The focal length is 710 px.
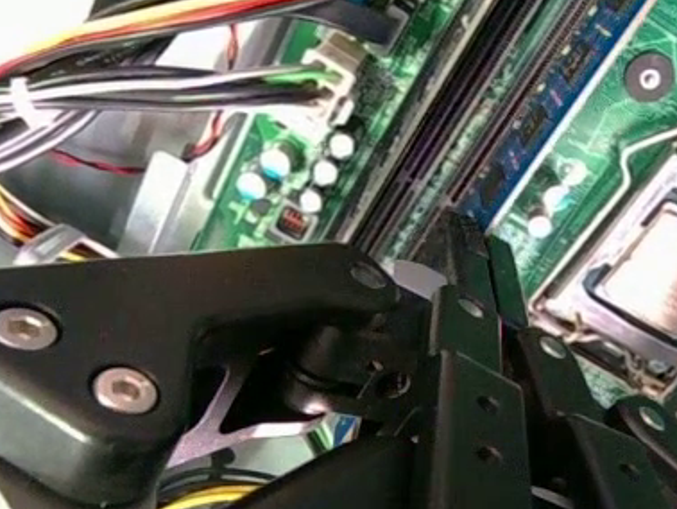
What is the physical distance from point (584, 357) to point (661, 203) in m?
0.053

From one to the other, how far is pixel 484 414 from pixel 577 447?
0.63 inches

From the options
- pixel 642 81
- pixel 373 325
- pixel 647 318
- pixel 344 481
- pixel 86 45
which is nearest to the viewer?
pixel 344 481

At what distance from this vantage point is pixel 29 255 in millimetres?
190

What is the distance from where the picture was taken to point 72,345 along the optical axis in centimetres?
7.9

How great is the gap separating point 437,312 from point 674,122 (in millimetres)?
93

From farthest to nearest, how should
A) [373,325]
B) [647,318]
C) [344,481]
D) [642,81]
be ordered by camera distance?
[647,318] → [642,81] → [373,325] → [344,481]

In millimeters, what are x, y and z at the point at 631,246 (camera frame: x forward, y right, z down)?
(184, 78, -2)

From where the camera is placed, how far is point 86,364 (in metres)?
0.077

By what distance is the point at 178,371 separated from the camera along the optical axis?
0.082 meters

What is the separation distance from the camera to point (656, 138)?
0.173 metres

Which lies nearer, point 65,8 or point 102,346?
point 102,346

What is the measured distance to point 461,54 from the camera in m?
0.170

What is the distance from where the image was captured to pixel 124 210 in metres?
0.230

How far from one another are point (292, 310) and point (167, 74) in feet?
0.203

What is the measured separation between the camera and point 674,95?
169 mm

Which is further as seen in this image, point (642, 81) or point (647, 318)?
point (647, 318)

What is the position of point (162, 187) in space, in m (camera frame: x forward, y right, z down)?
(0.214, -0.051, -0.019)

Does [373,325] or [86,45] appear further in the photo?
[86,45]

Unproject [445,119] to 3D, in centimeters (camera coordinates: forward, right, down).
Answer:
(17.8, 2.7, -3.4)

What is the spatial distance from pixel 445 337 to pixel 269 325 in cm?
3.1

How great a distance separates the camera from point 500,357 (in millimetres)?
117
